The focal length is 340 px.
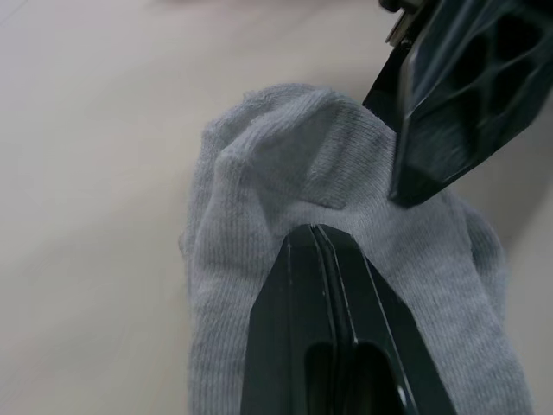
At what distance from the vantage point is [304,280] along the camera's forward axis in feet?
0.218

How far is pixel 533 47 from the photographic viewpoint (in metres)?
0.067

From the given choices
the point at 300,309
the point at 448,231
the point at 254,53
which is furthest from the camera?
the point at 254,53

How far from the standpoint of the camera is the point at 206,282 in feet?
0.269

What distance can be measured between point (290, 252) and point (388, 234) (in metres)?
0.038

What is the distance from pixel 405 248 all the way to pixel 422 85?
45mm

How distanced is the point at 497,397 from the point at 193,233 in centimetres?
8.3

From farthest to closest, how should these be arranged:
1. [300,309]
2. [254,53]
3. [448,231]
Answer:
[254,53]
[448,231]
[300,309]

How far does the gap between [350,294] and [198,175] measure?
5.7cm

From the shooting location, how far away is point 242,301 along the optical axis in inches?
3.09

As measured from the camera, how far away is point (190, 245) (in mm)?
94

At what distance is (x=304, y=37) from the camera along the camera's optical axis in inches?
7.60

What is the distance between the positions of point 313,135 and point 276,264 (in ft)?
0.143

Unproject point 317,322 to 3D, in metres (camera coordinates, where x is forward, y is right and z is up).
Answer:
(0.060, 0.007, -0.020)

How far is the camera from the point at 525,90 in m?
0.069

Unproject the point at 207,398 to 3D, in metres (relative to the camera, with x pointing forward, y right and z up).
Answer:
(0.068, -0.014, -0.039)

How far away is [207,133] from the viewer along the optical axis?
10.2cm

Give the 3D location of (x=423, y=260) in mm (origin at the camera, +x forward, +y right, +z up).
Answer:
(92, 41, -15)

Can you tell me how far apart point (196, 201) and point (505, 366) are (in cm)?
8.7

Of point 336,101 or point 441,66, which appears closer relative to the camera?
point 441,66

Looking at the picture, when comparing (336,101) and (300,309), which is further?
(336,101)

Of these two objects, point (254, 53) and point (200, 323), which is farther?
point (254, 53)

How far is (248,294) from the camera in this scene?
3.14 inches
